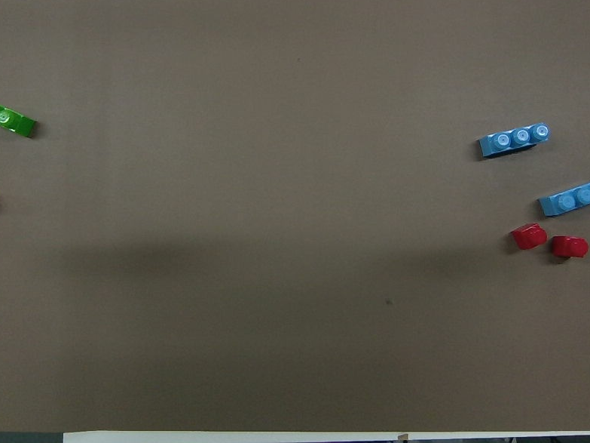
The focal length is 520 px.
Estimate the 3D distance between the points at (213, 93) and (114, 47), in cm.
18.7
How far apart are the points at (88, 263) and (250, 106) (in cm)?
37.0
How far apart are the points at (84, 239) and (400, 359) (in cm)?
54.7
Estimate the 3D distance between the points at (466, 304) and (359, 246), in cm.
19.6
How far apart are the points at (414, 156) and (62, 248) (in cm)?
59.6
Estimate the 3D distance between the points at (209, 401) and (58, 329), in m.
0.27
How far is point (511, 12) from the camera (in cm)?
88.7
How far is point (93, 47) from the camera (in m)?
0.88
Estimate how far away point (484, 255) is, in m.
0.84
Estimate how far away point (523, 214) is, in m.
0.85
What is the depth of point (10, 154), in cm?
85.7
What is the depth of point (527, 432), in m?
0.81
